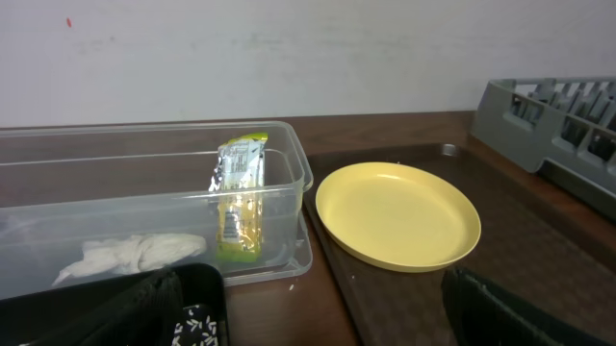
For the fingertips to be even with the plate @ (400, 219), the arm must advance 23.4 cm.
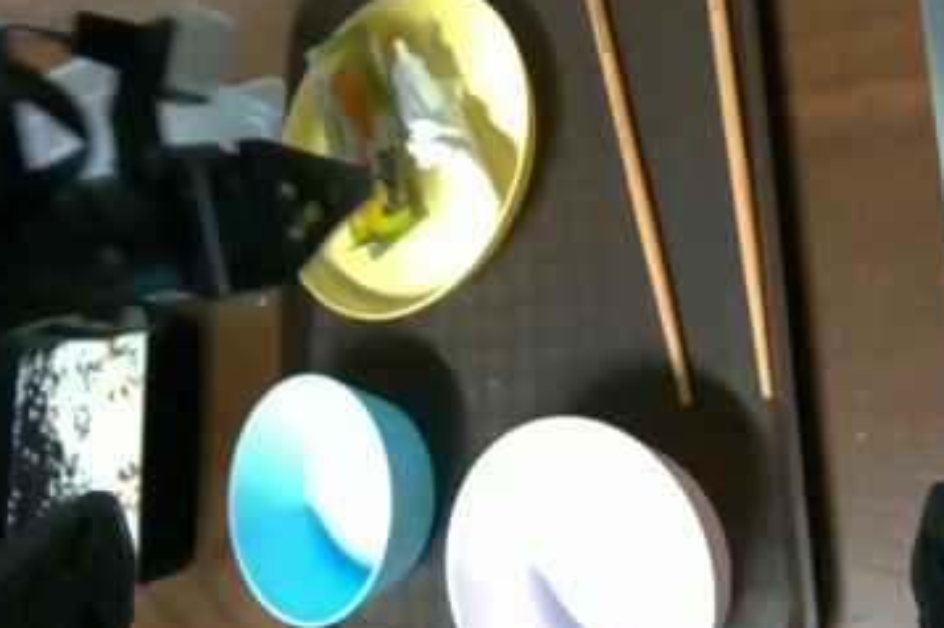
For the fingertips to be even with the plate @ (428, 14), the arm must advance 40.9 cm.
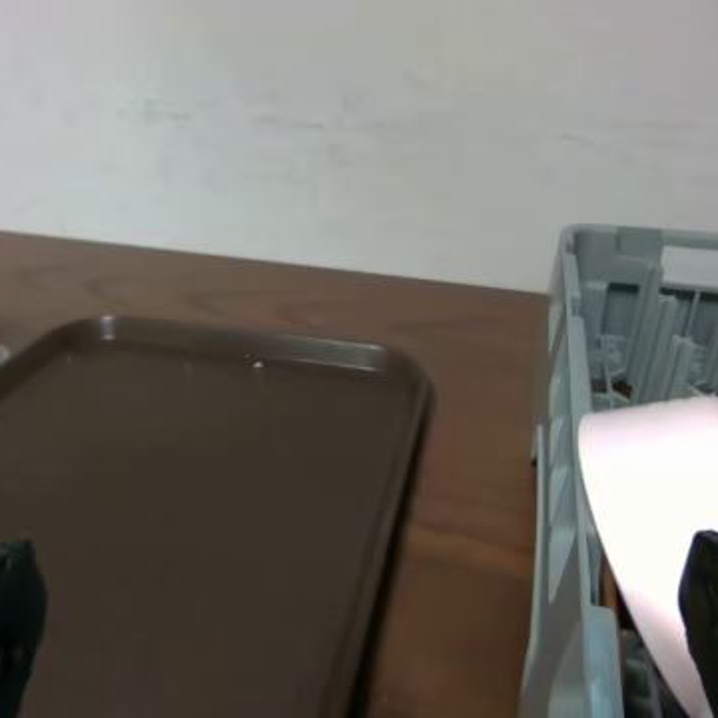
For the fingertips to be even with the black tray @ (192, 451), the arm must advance 25.9 cm.
